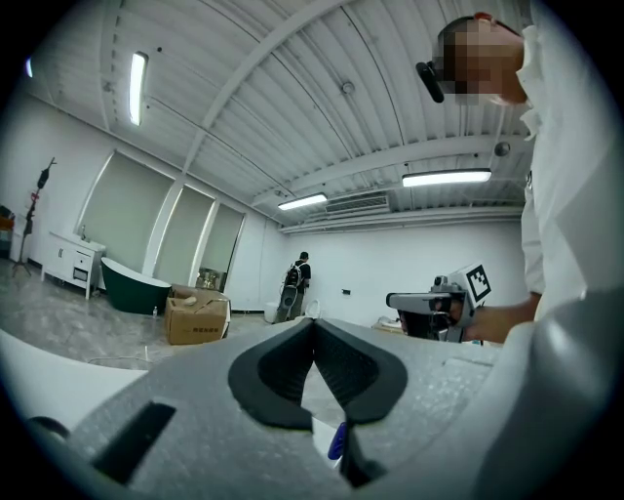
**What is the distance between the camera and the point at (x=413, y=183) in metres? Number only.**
1.59

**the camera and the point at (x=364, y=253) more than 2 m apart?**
Yep

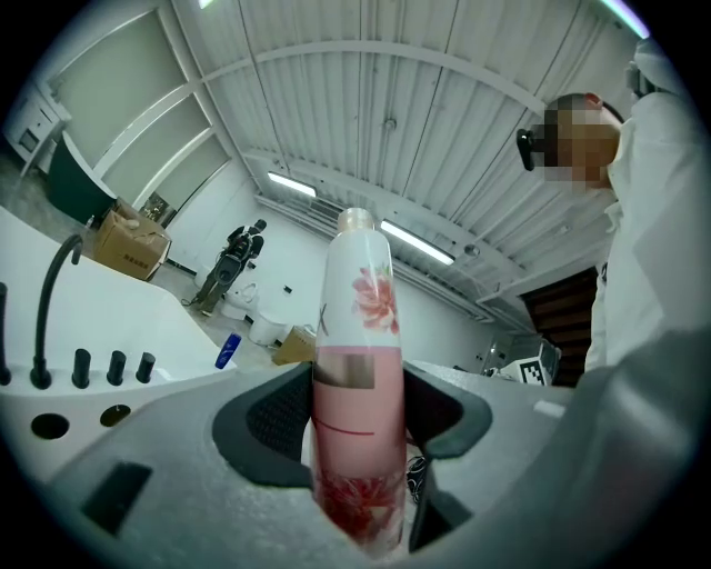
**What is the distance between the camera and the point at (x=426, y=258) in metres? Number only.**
3.12

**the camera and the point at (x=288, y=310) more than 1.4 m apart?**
Yep

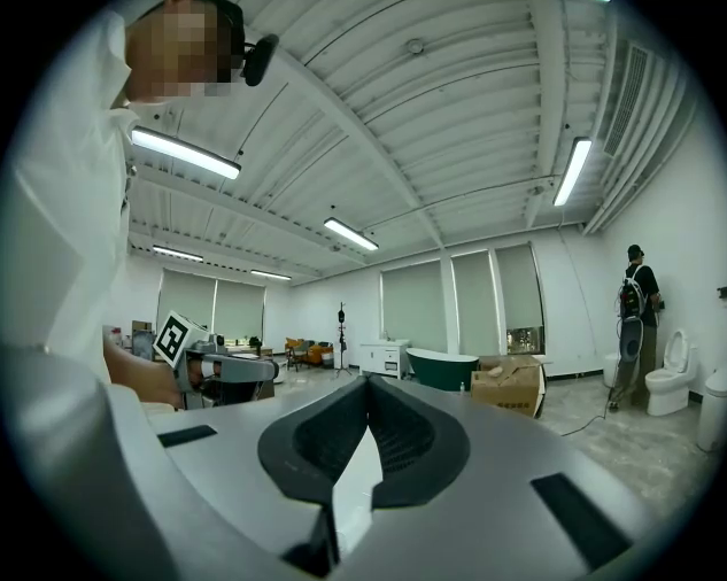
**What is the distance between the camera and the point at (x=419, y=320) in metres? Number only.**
3.70

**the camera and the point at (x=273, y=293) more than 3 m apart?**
Yep

